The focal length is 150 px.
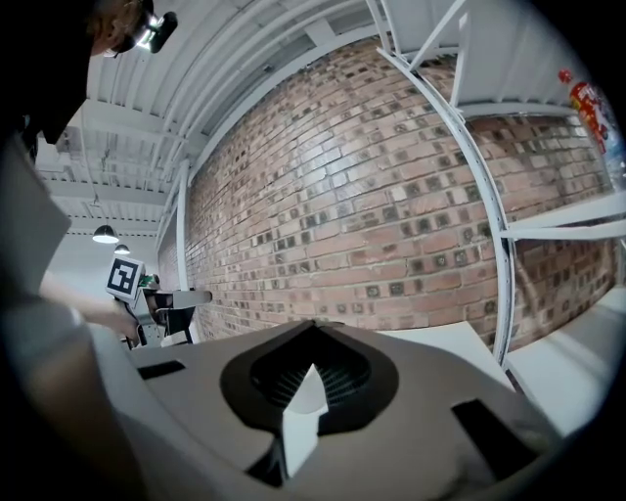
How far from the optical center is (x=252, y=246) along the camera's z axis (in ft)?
2.64

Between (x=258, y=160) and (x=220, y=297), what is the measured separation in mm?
1055

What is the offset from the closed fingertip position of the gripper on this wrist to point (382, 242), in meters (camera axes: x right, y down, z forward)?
(0.236, -0.070, 0.357)

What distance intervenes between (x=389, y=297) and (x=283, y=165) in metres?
0.76

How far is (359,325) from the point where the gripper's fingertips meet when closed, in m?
0.49

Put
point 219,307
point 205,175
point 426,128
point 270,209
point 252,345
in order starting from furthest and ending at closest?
point 205,175, point 219,307, point 270,209, point 426,128, point 252,345

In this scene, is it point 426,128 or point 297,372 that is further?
point 426,128

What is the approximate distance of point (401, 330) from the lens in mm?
422

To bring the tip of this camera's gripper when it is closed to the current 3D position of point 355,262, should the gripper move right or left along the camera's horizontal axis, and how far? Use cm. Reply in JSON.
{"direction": "right", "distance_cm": 15.5}

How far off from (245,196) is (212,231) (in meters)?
0.52

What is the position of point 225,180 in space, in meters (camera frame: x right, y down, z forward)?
(-0.700, -0.529, 1.013)

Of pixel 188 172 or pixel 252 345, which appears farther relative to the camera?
pixel 188 172

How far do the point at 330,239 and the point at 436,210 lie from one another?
0.38 m

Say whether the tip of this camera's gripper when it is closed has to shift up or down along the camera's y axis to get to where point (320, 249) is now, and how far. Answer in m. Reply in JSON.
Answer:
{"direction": "up", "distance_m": 0.046}

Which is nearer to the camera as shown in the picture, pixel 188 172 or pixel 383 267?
pixel 383 267

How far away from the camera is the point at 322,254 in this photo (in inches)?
22.79

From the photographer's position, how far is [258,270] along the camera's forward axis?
77.7 cm

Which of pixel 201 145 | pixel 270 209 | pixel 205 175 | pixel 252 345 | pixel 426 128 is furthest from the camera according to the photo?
pixel 201 145

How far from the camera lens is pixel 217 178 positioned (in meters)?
1.10

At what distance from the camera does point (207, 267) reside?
1.17 meters

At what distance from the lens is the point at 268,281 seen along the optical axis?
73.6 cm

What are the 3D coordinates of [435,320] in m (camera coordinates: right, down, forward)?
(0.393, 0.237, 0.368)

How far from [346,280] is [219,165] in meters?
1.41

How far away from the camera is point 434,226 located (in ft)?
1.25

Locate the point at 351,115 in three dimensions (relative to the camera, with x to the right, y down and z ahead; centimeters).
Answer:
(16.3, -56.6, 50.3)

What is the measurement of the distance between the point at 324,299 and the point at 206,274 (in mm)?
1208

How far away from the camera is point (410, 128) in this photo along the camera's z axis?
0.39m
